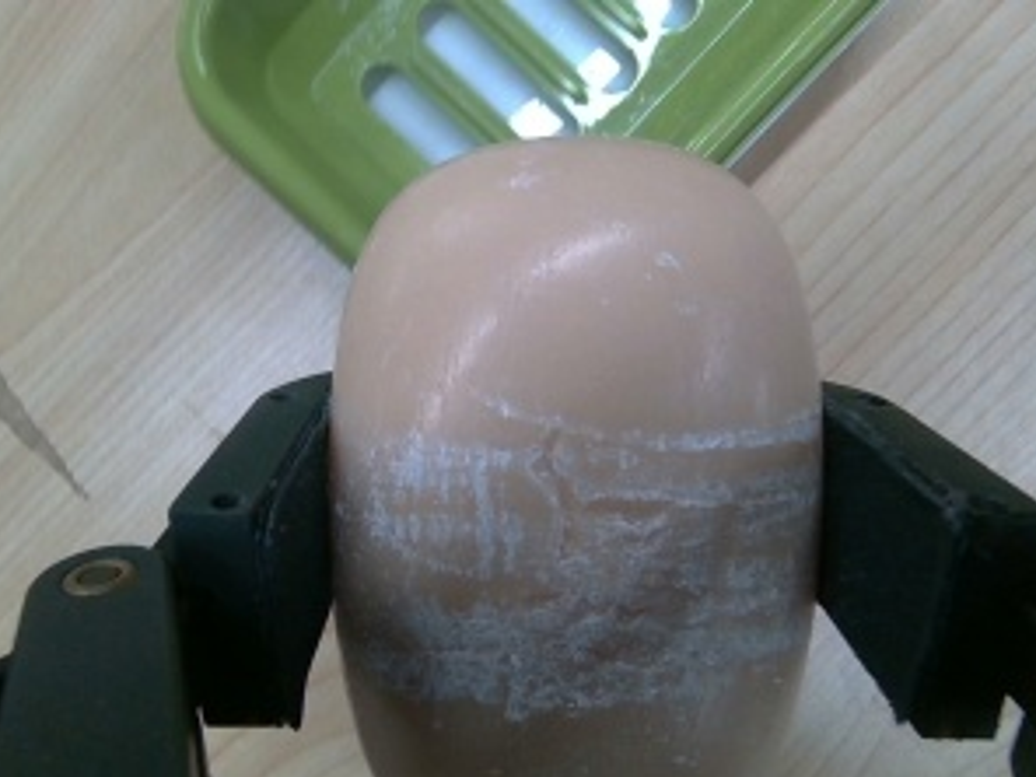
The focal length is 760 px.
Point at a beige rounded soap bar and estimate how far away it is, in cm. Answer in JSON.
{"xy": [575, 411], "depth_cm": 6.8}
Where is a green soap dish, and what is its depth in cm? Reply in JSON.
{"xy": [348, 92], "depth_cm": 16.0}
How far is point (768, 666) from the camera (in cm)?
7.6
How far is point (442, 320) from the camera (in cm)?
6.9
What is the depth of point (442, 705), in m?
0.075
